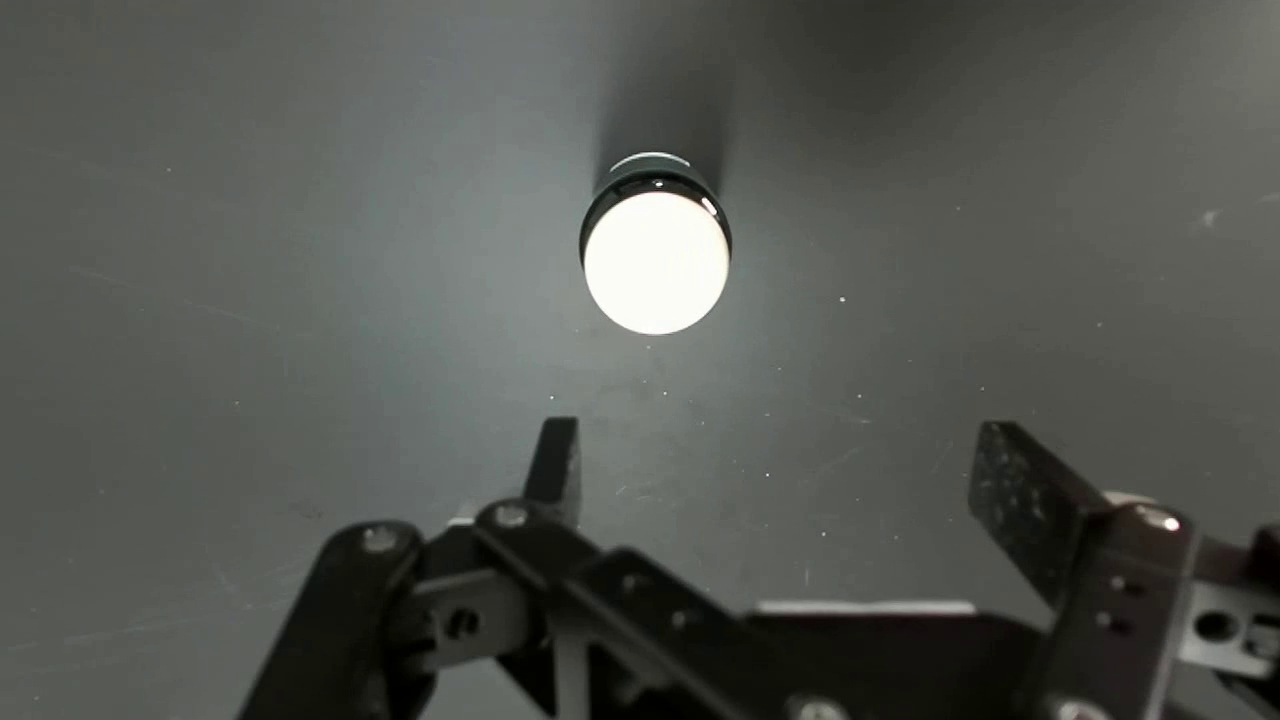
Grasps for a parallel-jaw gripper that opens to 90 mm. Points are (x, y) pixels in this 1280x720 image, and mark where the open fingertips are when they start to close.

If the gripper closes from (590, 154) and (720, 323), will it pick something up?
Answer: Yes

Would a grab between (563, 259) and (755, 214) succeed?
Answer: Yes

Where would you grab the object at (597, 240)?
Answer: [[565, 253], [756, 231]]

